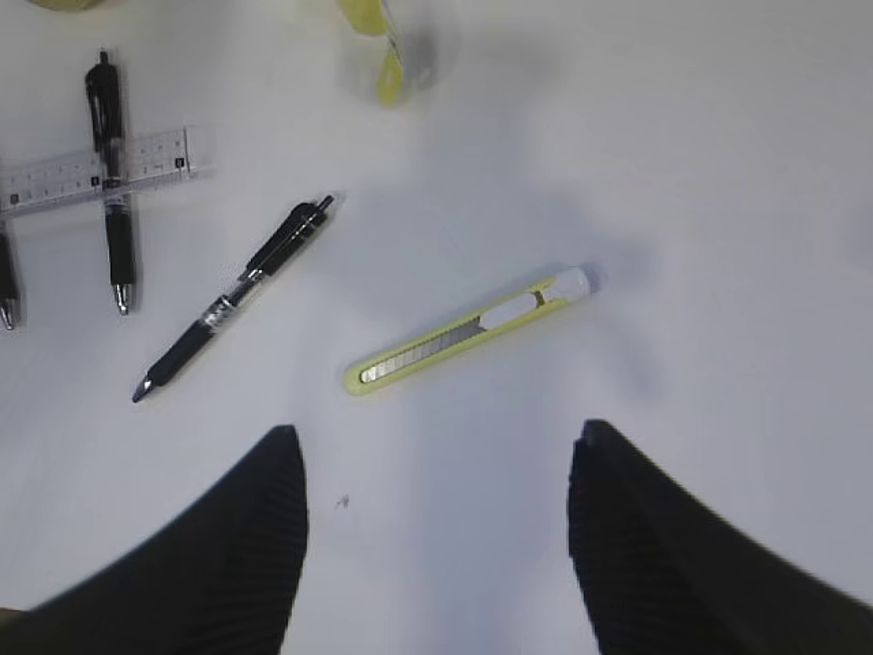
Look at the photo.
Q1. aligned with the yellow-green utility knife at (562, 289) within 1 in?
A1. no

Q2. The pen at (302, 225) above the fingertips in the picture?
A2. Yes.

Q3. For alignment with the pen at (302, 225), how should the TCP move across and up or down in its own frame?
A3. The gripper should go 2.4 in left and 1.3 in down.

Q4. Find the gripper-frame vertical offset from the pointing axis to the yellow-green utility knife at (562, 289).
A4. Move the gripper 1.9 in down.

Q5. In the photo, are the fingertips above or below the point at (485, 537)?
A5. The fingertips appear above the point at (485, 537) in the photo.

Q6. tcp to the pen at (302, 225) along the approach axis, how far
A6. The pen at (302, 225) is 8.9 in ahead.

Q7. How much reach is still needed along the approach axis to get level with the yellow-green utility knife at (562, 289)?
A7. I'd say 7.0 in.

